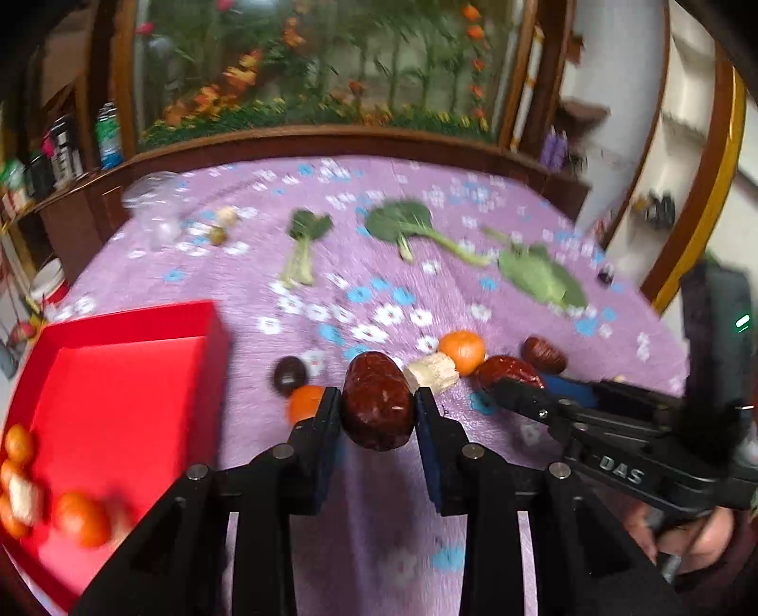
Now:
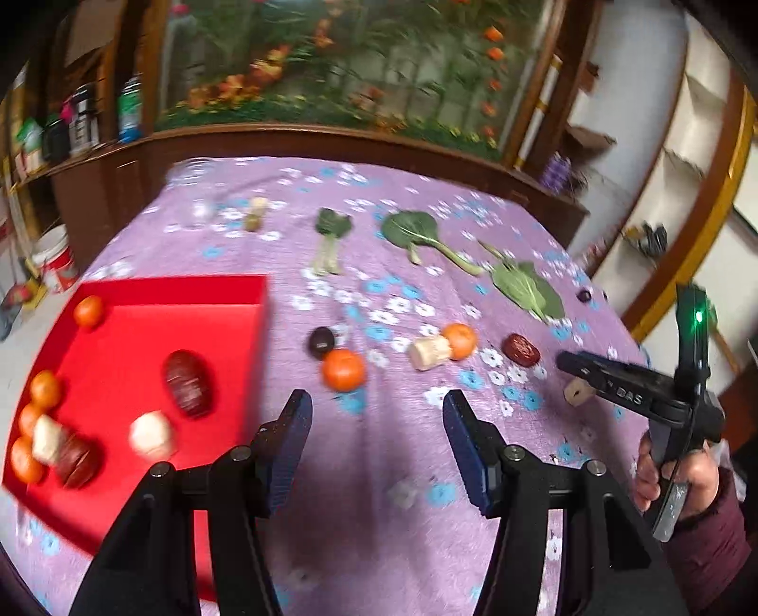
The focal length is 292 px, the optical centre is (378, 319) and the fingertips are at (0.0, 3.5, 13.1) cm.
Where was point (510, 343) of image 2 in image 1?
[529, 349]
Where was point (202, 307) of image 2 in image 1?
[150, 343]
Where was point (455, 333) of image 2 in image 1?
[457, 343]
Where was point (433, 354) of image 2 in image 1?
[433, 376]
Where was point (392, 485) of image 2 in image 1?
[383, 554]
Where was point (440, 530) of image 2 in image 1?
[448, 600]
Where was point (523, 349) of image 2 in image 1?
[544, 356]
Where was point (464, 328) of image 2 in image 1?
[467, 335]
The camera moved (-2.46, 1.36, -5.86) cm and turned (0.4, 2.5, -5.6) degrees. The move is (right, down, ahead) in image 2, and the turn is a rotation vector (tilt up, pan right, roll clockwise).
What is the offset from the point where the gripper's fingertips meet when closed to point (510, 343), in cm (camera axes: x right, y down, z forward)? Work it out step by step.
Match in image 1: (529, 349)
Lens distortion: too large to triangulate
Depth ≈ 28.5 cm
Right of the camera ≈ 14.1 cm
Down from the camera ≈ 2.6 cm
Offset = (right, down, depth) - fingertips = (14.1, 2.6, 28.5) - (0.0, 3.5, 13.1) = (14.1, -0.9, 15.4) cm
Is that point where the fingertips would close? no
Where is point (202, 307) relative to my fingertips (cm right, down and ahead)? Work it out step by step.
Match in image 1: (150, 343)
Lens distortion: too large to triangulate
Depth ≈ 23.4 cm
Right of the camera ≈ -16.2 cm
Down from the camera ≈ -1.1 cm
Offset = (right, down, depth) - fingertips = (-16.2, -1.1, 23.4) - (0.0, 3.5, 13.1) = (-16.2, -4.6, 10.3) cm
Is that point where the fingertips would close? no
